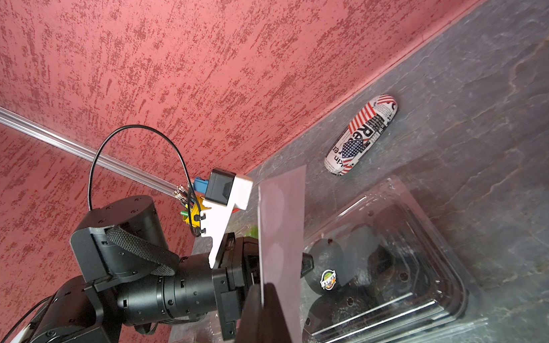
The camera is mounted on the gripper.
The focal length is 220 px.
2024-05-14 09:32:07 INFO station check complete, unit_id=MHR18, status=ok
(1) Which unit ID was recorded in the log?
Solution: MHR18
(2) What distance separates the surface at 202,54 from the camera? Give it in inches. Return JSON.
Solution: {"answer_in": 19}
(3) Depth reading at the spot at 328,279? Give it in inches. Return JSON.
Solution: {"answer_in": 11}
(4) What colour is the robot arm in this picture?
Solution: The robot arm is black.
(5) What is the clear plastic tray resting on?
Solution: a grey marbled surface
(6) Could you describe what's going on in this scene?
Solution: A robot arm reaches over a grey marbled surface beside a textured, reddish-pink wall. A clear plastic tray sits near its end, and a rounded object with a stars-and-stripes style print lies close by. The view is tilted, and a cable loops above part of the arm.
